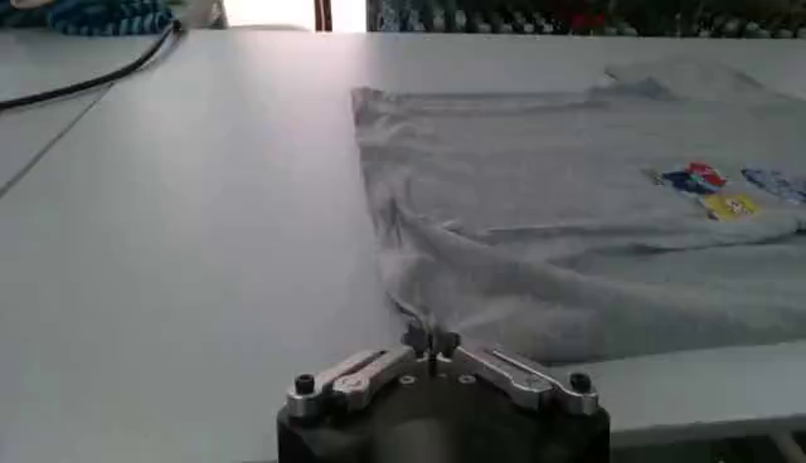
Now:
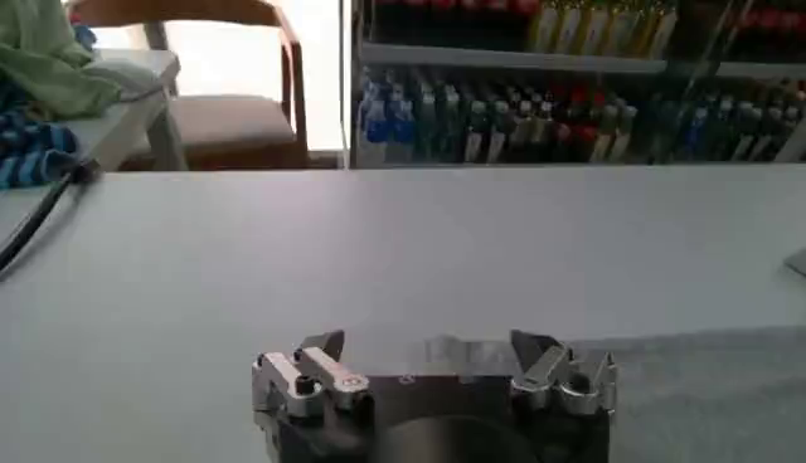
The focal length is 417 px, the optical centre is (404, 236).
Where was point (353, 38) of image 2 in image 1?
out of view
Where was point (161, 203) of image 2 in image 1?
[225, 42]
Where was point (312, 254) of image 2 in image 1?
[314, 65]
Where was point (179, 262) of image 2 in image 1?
[237, 65]
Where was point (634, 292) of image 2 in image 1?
[510, 87]
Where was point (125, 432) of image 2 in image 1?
[215, 112]
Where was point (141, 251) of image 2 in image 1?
[216, 60]
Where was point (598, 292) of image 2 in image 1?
[486, 86]
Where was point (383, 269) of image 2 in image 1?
[354, 72]
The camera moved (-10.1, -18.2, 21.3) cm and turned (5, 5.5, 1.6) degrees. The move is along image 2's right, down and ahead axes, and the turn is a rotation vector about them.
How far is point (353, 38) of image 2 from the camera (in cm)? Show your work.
In image 1: out of view, so can't triangulate
Estimated depth ≈ 97.4 cm
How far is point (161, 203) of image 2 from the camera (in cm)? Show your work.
In image 1: (225, 42)
Lens distortion: small
With the camera's turn undone = (225, 42) rotated by (-5, -5.5, -1.6) degrees = (178, 82)
Parallax in y = 82 - 203 = -121 px
Pixels from centre = 82 - 236 = -154 px
Depth = (focal length * move down - pixels from centre * move ahead) / parallax = (417 * (-18.2) - (-154) * 21.3) / (-121) = (-7589.4 - (-3280.2)) / (-121) = -4309.2 / (-121) = 35.6 cm
